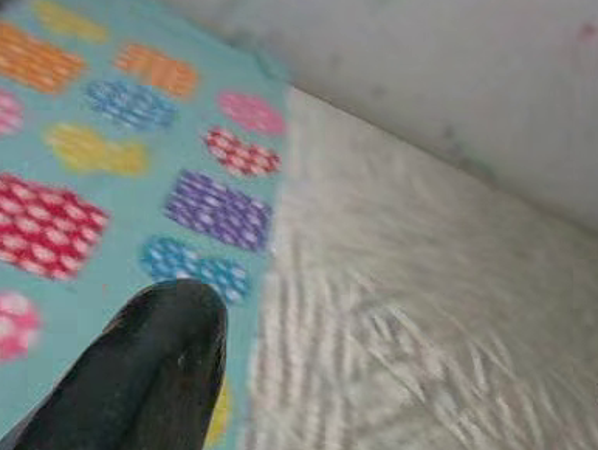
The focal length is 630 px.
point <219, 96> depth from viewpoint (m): 1.09
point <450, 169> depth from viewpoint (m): 1.36
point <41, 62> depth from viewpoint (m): 0.92
